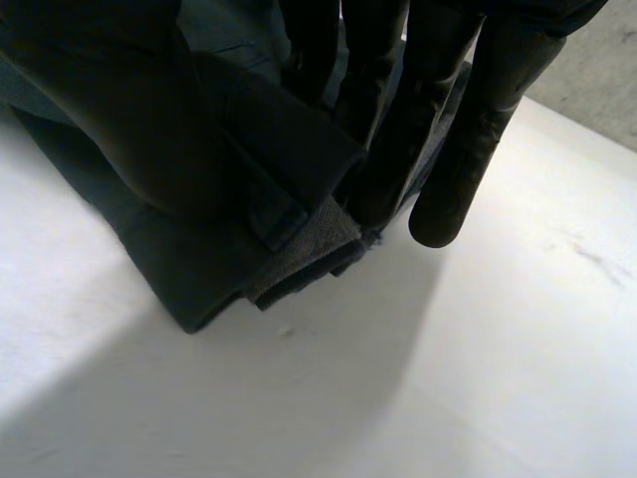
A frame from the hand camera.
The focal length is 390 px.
The camera is separated from pixel (x=458, y=345) by 0.138 m.
Looking at pixel (x=476, y=212) and pixel (x=19, y=395), what sits nearer the lens is pixel (x=19, y=395).
Checking pixel (x=478, y=366) against pixel (x=127, y=279), the farther from the camera turns out to be pixel (x=478, y=366).
